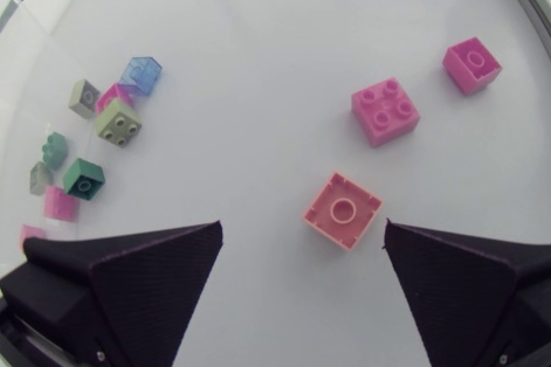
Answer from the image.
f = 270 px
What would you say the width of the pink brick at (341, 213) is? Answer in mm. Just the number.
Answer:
31
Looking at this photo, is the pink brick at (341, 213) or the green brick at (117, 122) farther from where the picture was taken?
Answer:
green brick
